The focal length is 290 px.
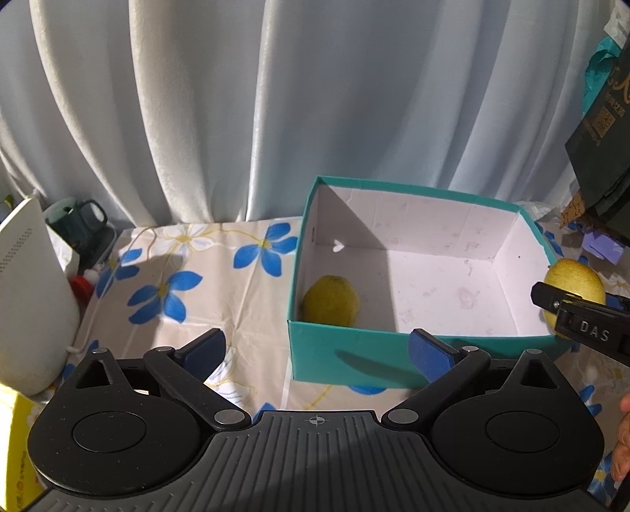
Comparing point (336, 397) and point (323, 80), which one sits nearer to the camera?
point (336, 397)

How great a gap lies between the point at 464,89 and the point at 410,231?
23.1 cm

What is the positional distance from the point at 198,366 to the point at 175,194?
13.83 inches

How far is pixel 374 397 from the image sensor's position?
0.262 metres

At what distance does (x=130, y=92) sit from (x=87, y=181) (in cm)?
17.2

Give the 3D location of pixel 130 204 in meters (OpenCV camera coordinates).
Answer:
(-0.287, -0.086, 0.387)

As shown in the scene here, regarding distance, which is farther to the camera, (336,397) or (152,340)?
(152,340)

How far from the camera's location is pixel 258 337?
1.006ft

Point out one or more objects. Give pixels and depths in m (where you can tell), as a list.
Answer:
- yellow lemon (330, 301): 0.279 m
- white curtain (236, 117): 0.326 m
- white appliance (31, 299)
- teal box (354, 350): 0.211 m
- dark green mug (79, 224): 0.355 m

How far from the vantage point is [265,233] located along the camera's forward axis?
1.400 ft

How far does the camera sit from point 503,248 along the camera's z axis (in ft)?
1.215

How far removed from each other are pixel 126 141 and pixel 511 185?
66.6 centimetres

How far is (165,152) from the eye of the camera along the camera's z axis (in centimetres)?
32.7

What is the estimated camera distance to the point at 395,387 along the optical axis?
0.267m

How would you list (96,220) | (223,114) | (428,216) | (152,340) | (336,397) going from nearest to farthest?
(336,397)
(152,340)
(223,114)
(428,216)
(96,220)

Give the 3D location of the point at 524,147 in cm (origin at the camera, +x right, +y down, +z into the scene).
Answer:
(37.3, -20.1, 39.8)

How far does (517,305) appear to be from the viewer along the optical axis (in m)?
0.323

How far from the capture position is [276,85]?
292 mm
